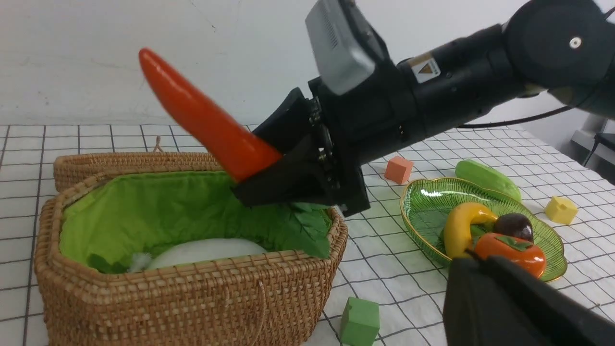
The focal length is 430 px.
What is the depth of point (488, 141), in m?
1.095
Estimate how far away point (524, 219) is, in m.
0.626
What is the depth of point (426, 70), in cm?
28.6
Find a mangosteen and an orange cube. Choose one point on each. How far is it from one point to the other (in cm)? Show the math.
Mangosteen: pixel (514, 226), depth ≈ 62.1 cm
Orange cube: pixel (399, 168), depth ≈ 78.0 cm
Gap in the image plane ≈ 15.7 cm
Depth gap = 78.0 − 62.1 = 15.9 cm
Distance = √(gap in the image plane² + depth gap²) = √(15.7² + 15.9²) = 22.3 cm
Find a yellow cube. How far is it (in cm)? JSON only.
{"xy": [560, 210], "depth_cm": 77.2}
